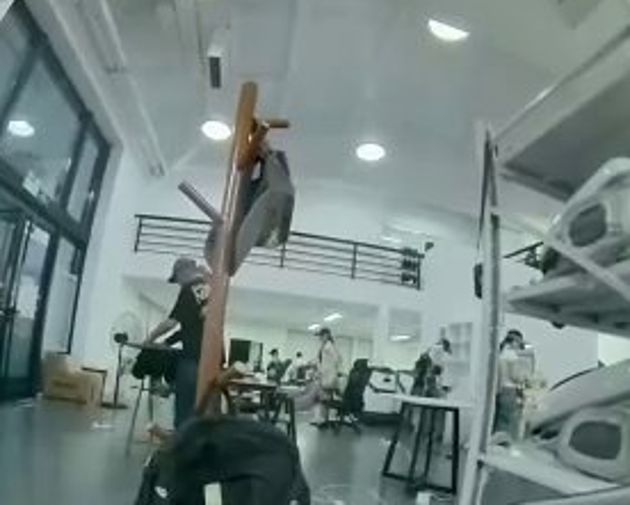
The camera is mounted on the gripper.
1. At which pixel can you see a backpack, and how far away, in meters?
column 217, row 471, 0.39 metres
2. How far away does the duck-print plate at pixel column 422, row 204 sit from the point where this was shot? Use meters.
The camera can't see the duck-print plate from here.
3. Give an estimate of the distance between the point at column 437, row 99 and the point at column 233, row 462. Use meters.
The distance is about 5.69 metres.
